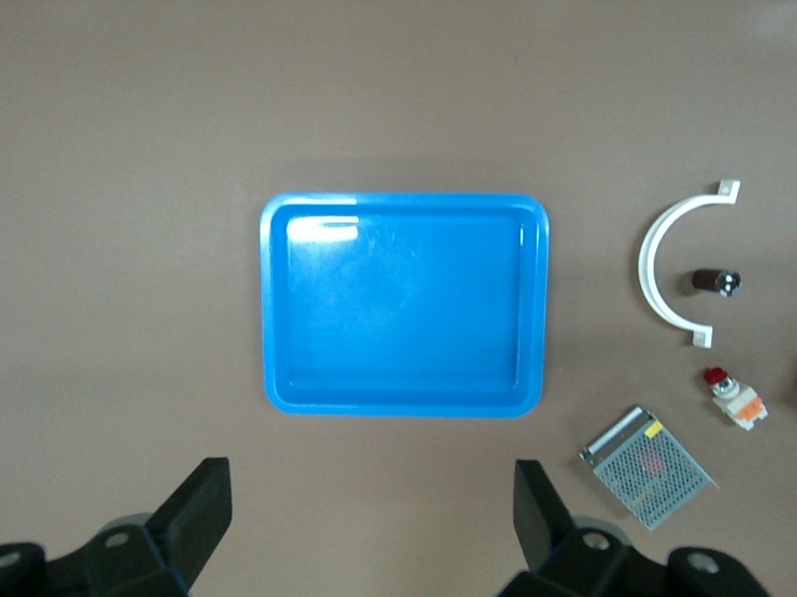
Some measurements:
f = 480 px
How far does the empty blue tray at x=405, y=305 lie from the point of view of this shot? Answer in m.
around 0.597 meters
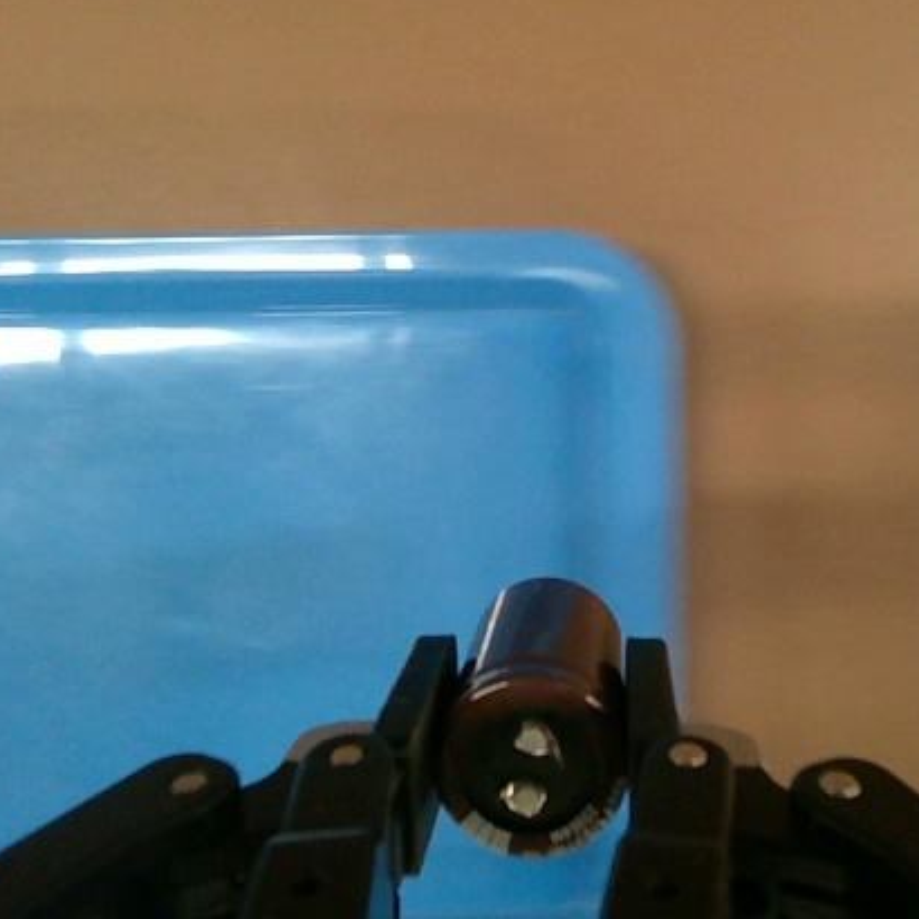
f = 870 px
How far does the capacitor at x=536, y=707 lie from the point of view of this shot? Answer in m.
around 0.125 meters
